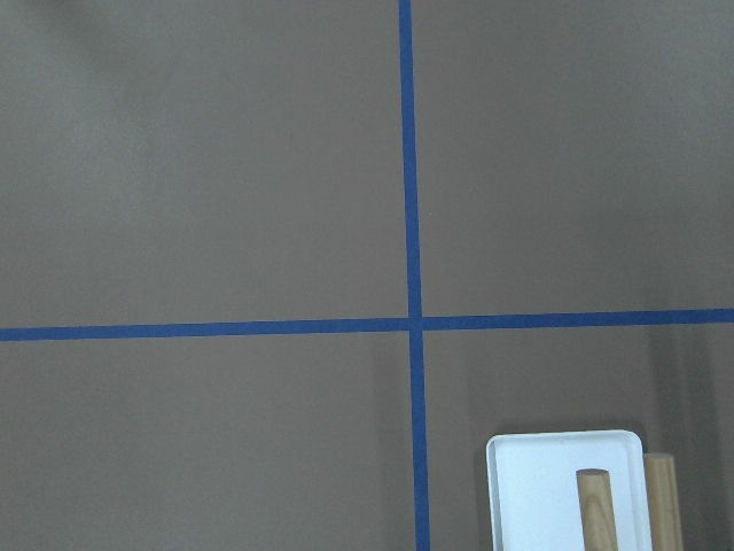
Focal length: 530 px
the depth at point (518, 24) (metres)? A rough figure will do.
0.43
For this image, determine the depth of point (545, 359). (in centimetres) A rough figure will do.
39
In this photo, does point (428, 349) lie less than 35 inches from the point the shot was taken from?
Yes
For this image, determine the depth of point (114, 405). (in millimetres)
410
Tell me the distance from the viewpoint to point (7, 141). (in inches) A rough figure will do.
18
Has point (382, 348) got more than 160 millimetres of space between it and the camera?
Yes
